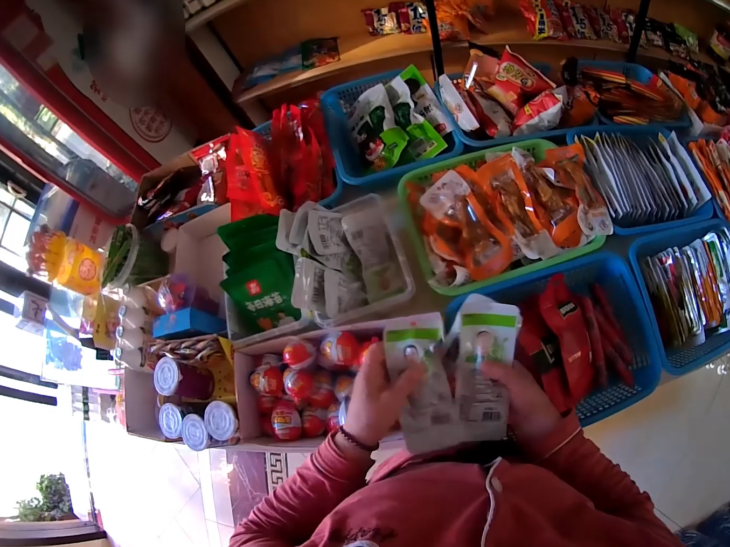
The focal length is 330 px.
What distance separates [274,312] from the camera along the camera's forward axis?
1.886ft

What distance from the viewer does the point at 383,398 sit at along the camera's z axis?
1.131ft

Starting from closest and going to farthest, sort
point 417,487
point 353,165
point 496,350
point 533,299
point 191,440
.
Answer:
point 417,487, point 496,350, point 533,299, point 191,440, point 353,165

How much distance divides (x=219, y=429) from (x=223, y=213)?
0.459m

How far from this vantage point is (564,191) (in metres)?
0.494

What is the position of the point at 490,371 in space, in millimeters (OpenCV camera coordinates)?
(146, 115, 358)

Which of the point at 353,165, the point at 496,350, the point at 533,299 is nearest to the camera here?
the point at 496,350

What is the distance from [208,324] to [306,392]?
0.748ft

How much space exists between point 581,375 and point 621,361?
9.6cm

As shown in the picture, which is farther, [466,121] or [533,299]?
[466,121]

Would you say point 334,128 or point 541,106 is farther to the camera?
point 334,128

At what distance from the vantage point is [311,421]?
513mm

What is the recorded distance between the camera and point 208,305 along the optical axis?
0.686 metres

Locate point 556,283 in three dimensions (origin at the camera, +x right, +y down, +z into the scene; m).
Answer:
(0.306, 0.015, 0.471)

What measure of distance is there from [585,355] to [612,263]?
0.522 ft

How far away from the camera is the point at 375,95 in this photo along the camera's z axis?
2.282 feet

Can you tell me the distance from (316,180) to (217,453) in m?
1.512

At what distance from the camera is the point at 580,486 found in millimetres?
257

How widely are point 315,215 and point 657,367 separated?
610 millimetres

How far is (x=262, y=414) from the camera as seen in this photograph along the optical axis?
0.548m

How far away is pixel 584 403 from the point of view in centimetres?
42.7

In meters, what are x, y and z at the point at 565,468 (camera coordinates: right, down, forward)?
(0.229, 0.225, 0.284)
